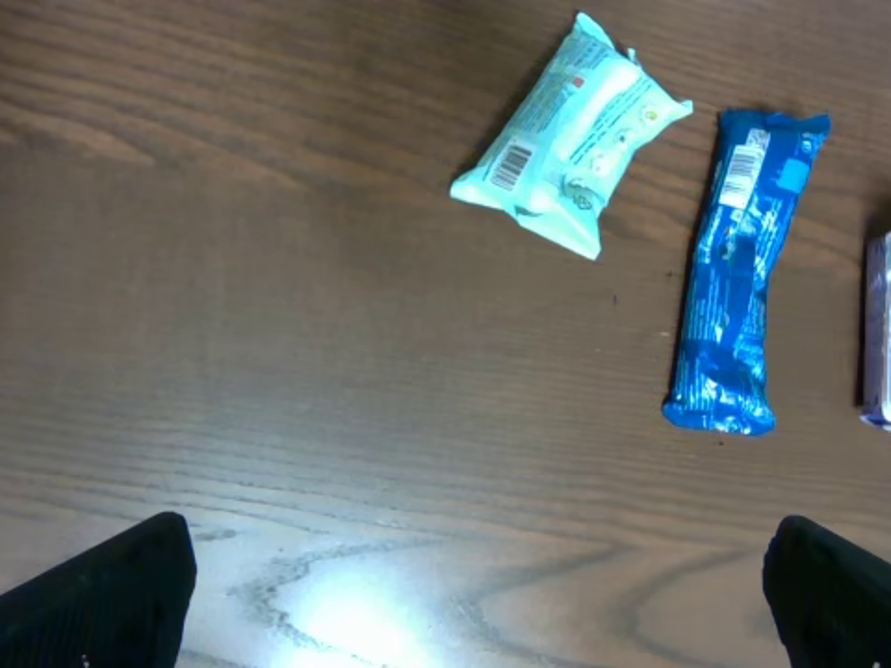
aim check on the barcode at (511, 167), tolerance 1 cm No
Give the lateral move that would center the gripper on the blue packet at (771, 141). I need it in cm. 16.8 cm to the right
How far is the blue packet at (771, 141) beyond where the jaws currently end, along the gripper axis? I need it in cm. Roughly 28.6 cm
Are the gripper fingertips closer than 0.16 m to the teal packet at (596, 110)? No
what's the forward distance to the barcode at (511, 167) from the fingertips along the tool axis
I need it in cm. Roughly 24.5 cm
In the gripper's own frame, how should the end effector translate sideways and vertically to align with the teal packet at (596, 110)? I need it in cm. 6.3 cm to the right / 3.9 cm up
